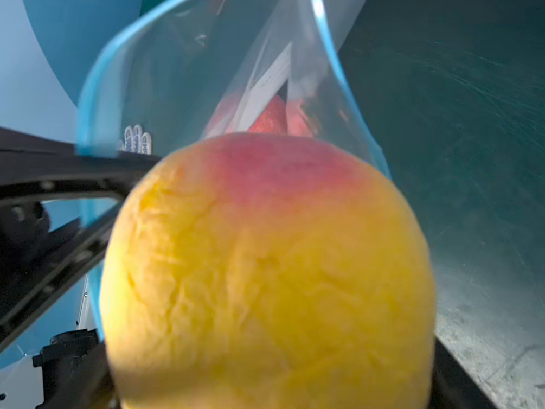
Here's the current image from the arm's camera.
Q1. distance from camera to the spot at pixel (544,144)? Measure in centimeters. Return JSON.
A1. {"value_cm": 21.1}

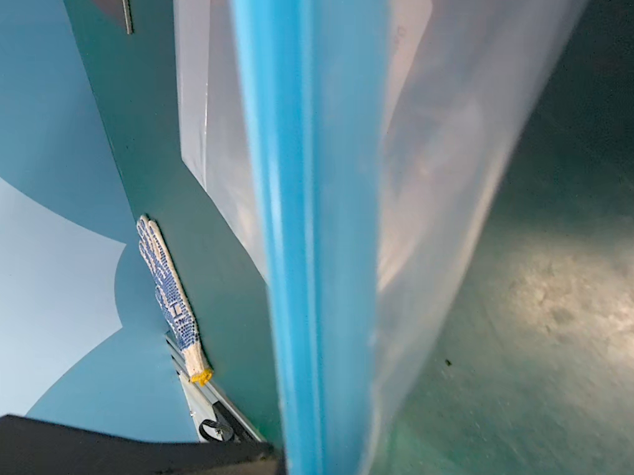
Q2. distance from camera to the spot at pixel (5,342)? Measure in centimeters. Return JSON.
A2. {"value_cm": 62.9}

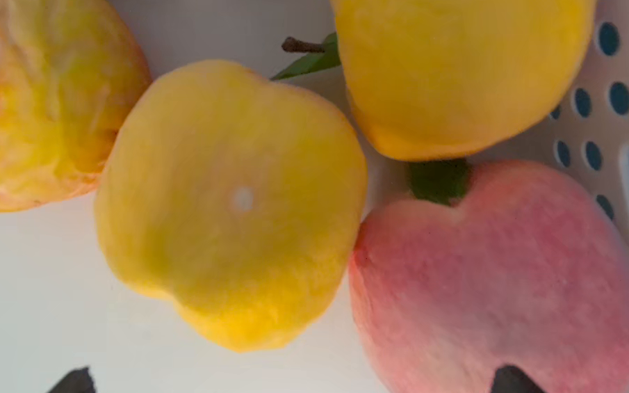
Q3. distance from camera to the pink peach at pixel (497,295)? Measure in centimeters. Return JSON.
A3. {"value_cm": 12.1}

